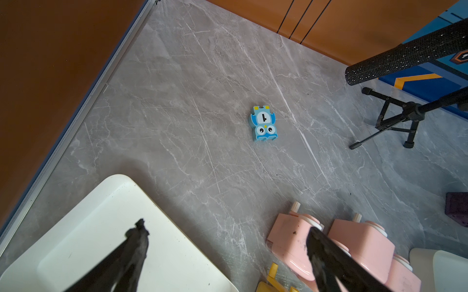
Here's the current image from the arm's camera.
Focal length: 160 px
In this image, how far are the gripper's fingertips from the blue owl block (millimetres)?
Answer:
272 millimetres
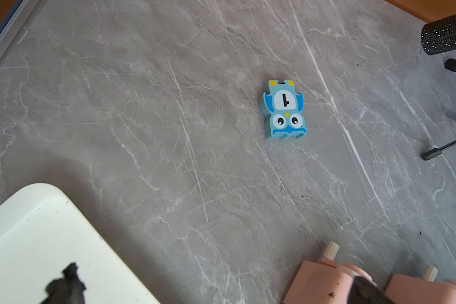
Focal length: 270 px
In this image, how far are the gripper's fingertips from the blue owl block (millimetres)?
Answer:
274 millimetres
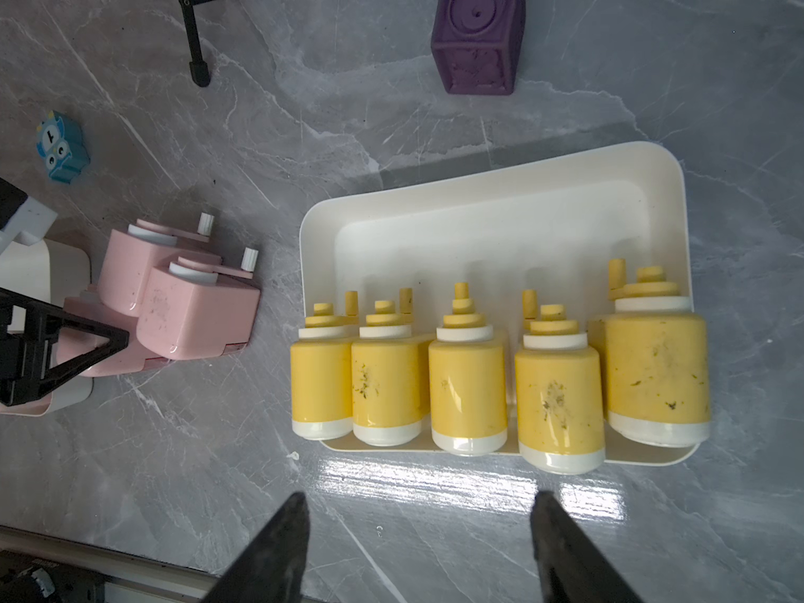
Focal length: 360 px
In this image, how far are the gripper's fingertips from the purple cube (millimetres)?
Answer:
270 millimetres
